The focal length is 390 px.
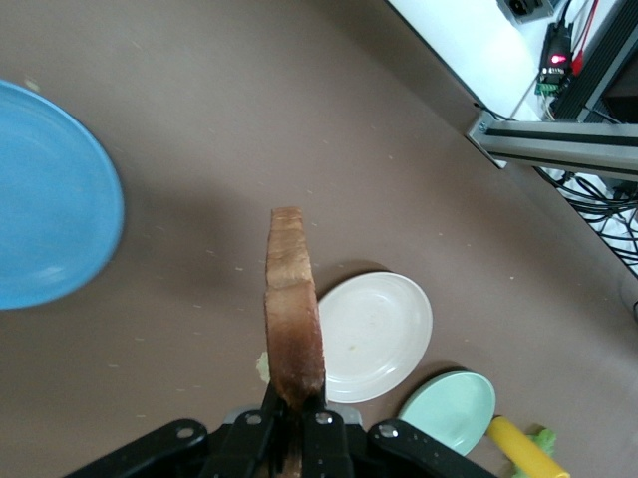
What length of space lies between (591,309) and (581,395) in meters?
0.224

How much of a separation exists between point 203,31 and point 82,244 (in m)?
0.236

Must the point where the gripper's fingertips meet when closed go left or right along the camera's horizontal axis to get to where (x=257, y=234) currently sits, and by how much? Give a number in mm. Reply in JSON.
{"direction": "left", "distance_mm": 64}

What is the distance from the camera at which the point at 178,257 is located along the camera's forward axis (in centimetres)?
42.3

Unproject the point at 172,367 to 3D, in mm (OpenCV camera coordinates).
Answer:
(-179, 149, 460)

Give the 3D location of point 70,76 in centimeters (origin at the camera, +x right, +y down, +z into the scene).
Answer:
(-22.3, -14.8, 33.8)

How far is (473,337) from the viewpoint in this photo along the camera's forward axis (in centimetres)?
63.8

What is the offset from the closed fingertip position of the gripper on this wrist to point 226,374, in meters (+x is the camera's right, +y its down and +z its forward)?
(-0.111, 0.105, 0.326)

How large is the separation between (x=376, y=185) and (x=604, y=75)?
0.345 meters

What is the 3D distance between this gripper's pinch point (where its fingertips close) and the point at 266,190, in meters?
0.303

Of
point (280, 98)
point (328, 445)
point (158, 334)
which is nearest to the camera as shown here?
point (328, 445)

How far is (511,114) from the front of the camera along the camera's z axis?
525 mm

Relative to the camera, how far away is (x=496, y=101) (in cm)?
50.9

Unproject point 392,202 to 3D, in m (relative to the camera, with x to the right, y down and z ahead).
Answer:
(0.091, -0.053, 0.500)

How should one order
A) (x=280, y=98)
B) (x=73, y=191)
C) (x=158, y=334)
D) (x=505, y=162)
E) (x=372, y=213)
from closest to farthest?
(x=73, y=191), (x=280, y=98), (x=158, y=334), (x=372, y=213), (x=505, y=162)

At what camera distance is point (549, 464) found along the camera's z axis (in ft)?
2.089

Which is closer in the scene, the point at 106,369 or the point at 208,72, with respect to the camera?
the point at 208,72

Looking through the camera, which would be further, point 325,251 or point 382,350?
point 382,350

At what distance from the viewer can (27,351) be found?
394 mm

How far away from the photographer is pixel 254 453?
9.6cm

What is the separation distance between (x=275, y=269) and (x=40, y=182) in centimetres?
31.4

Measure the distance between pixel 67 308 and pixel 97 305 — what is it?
0.027 m

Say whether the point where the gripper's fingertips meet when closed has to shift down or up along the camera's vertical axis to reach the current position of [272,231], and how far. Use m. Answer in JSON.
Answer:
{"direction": "up", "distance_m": 0.068}

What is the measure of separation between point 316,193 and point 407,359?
294 millimetres

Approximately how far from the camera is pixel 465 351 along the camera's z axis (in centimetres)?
64.1

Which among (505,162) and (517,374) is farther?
(517,374)

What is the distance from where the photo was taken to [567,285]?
0.689 metres
